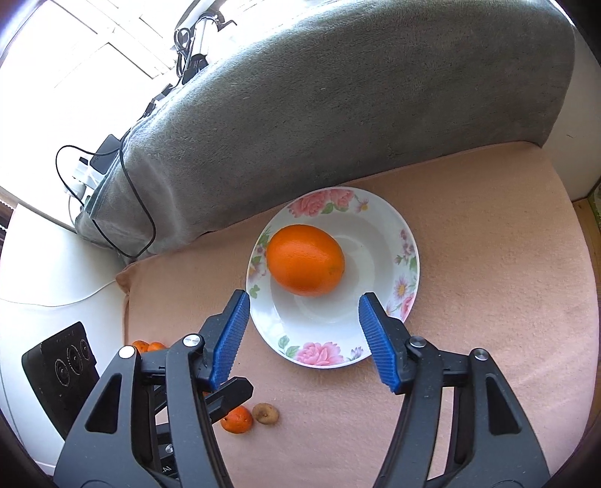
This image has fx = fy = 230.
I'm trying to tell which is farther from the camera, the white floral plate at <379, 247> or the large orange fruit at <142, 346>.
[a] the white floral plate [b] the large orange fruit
[b]
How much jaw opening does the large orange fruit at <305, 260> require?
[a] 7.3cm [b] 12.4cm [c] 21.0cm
[a]
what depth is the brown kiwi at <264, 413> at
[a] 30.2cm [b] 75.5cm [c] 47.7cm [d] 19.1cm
[d]
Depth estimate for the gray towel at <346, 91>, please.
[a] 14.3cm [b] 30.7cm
[a]
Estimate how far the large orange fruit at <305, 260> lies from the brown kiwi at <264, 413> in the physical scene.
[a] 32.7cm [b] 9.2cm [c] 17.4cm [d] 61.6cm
[c]
